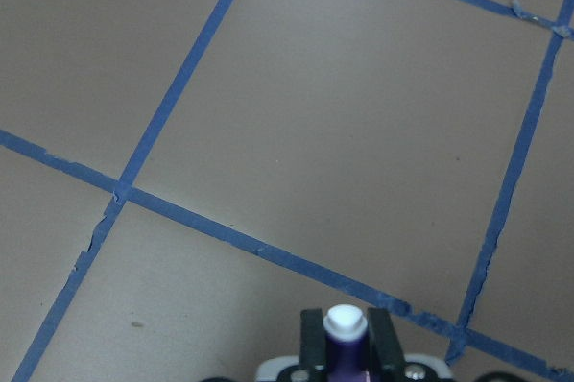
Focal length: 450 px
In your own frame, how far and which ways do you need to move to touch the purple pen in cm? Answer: 0.1 centimetres to the left, 1.2 centimetres up and 1.3 centimetres back from the fingertips.
